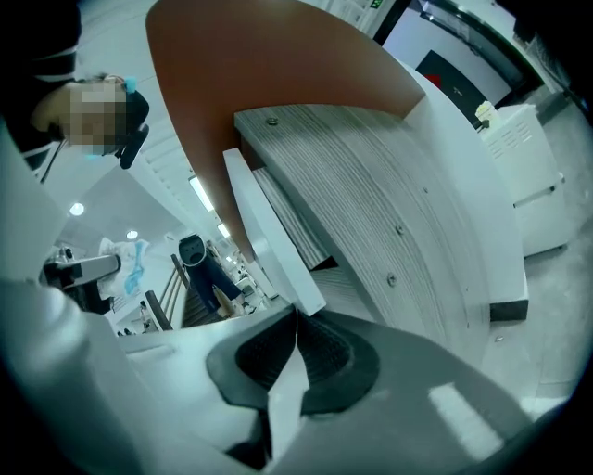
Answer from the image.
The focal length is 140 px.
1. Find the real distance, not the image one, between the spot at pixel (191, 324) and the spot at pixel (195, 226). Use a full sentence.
The spot at pixel (195, 226) lies at a distance from the spot at pixel (191, 324) of about 2.6 m.
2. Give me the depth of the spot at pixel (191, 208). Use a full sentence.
The spot at pixel (191, 208) lies at roughly 2.8 m from the camera.
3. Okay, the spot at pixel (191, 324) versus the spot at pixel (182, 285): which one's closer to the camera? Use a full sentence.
Of the spot at pixel (191, 324) and the spot at pixel (182, 285), the camera is closer to the spot at pixel (191, 324).
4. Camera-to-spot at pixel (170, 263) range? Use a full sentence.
The camera's distance to the spot at pixel (170, 263) comes out to 3.5 m.
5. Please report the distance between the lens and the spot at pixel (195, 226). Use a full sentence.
The photo places the spot at pixel (195, 226) at a depth of 3.5 m.
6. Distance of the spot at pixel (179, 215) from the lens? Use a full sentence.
From where the picture was taken, the spot at pixel (179, 215) is about 2.6 m away.
